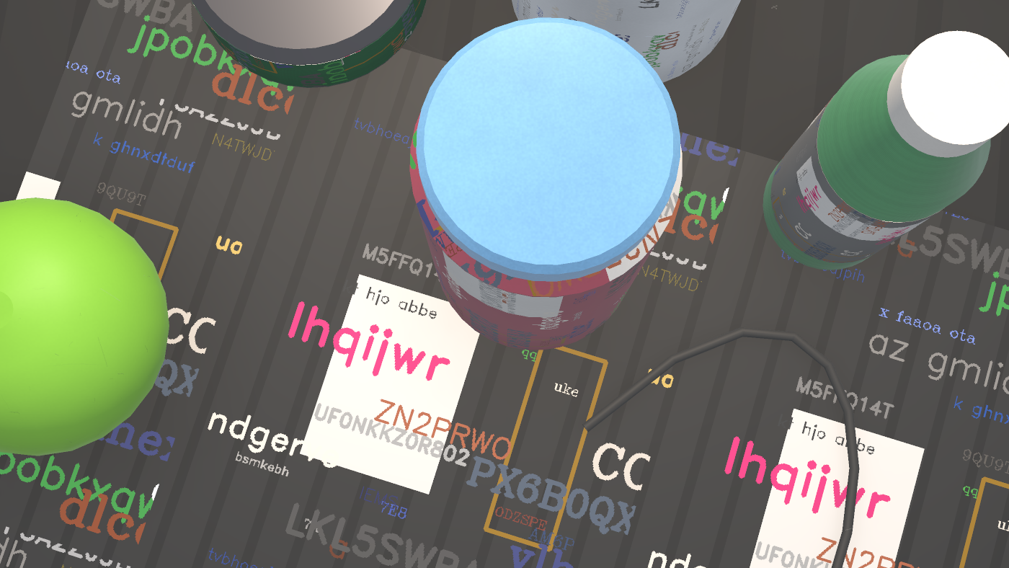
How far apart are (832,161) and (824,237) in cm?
5.5

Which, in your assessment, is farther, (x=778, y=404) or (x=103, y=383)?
(x=778, y=404)

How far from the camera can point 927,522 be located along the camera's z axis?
0.47 metres

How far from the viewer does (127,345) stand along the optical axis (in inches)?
16.46

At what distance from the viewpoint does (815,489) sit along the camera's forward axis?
46.9 centimetres

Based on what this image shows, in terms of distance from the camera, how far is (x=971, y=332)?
0.48 metres

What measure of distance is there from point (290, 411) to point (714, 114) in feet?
0.61

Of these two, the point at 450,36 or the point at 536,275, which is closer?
the point at 536,275

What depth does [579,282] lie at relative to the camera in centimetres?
34.3

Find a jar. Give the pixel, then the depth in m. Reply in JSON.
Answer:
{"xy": [544, 178], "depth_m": 0.329}

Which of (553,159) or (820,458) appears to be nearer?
(553,159)

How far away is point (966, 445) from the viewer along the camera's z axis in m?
0.47

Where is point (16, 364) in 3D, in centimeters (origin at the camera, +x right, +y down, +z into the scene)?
(-14.5, 2.4, 40.1)

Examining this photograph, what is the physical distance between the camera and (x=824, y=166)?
397 mm

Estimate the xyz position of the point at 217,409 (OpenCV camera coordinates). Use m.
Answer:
(-0.100, 0.044, 0.473)

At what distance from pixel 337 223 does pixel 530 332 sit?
99mm

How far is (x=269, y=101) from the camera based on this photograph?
1.609ft

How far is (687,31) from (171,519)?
0.787ft
